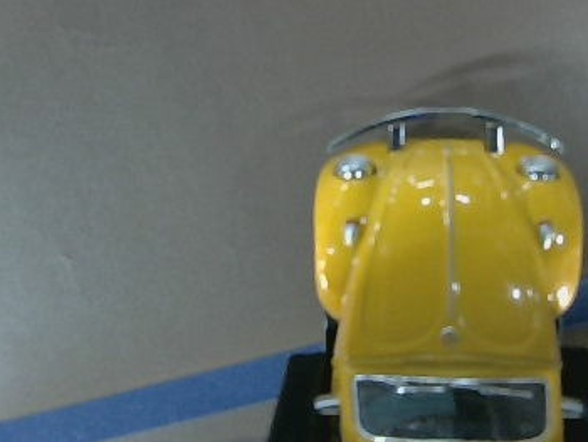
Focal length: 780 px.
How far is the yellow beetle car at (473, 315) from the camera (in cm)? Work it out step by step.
Actual span ≈ 4.1 cm
Edges: (328, 315), (560, 315)
Apparent span = 560 - 328 = 232 px
Depth = focal length × actual span / apparent span = 780 × 4.1 / 232 = 13.8 cm
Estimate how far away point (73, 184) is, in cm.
17.2
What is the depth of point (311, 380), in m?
0.14
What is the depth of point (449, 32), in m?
0.17
